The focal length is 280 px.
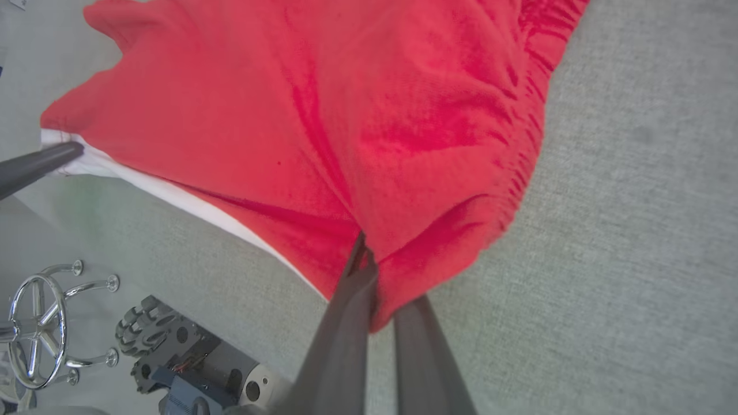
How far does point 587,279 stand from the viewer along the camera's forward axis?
0.11 meters

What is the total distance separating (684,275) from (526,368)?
2.60 inches

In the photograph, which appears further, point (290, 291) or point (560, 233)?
point (290, 291)

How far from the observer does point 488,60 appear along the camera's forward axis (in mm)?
105

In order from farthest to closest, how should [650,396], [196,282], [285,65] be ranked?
[196,282] > [285,65] > [650,396]

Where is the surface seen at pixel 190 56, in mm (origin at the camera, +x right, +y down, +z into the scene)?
(-110, -91, 171)

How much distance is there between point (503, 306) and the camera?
0.386 ft

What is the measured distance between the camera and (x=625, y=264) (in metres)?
0.10

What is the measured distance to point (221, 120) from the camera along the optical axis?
0.514 ft

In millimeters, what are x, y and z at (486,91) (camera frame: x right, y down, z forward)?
(42, -41, 102)

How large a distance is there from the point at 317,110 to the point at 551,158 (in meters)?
0.10

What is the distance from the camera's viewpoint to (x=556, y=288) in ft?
0.36

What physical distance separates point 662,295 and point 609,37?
10.1cm

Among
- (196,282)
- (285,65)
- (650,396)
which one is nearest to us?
(650,396)

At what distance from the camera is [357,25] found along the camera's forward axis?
13.3cm

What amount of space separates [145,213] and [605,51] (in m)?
0.28

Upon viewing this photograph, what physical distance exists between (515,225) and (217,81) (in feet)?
0.56

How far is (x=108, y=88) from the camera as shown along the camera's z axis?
187 millimetres

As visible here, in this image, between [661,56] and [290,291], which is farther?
[290,291]

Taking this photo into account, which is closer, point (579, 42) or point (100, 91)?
point (579, 42)

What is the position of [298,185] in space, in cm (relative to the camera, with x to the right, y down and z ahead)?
(-3.3, -0.9, 13.5)

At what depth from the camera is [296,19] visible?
0.15 meters

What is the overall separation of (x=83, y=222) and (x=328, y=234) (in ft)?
0.78
